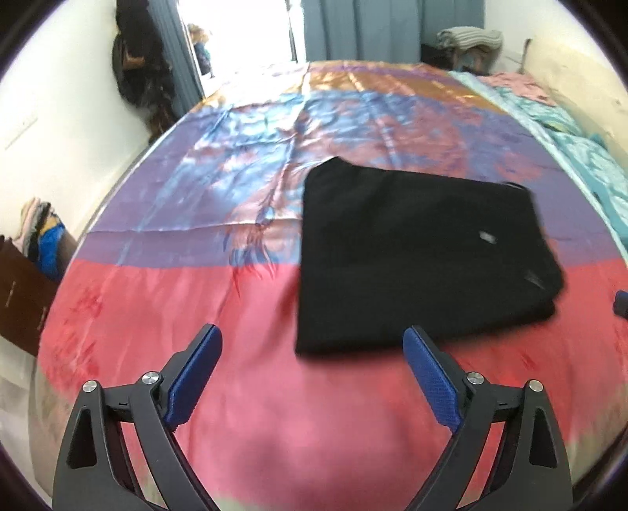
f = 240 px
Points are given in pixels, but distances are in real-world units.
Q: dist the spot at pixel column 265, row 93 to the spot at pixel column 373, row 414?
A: approx. 94.3 cm
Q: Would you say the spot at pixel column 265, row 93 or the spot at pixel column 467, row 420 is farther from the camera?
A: the spot at pixel column 265, row 93
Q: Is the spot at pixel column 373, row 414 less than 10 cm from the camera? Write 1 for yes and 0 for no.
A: 0
